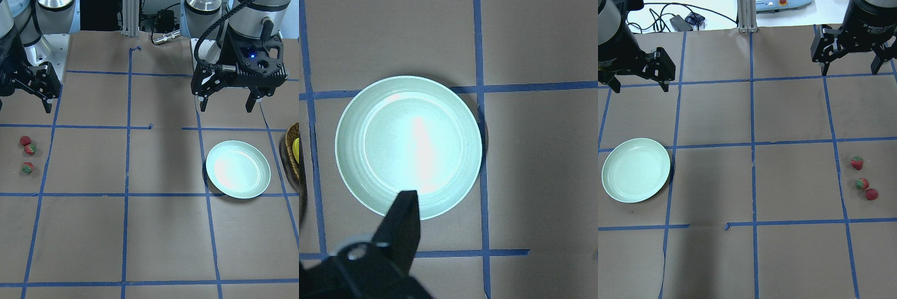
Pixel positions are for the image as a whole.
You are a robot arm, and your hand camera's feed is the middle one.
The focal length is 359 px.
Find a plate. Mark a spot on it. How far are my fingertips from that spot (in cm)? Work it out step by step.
Where the fingertips would meet: at (525, 200), depth ~ 15.9 cm
Plate: at (408, 147), depth ~ 49.9 cm
Forward = object depth - fingertip depth = 49.9 - 15.9 = 34.0 cm
Right of the fingertips ~ -13.9 cm
Down from the fingertips ~ 0.9 cm
Straight-line distance = sqrt(forward**2 + right**2 + down**2) = sqrt(34.0**2 + (-13.9)**2 + 0.9**2) = 36.7 cm
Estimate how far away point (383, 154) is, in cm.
50.0
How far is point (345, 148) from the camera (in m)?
0.490
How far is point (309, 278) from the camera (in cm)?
9.8
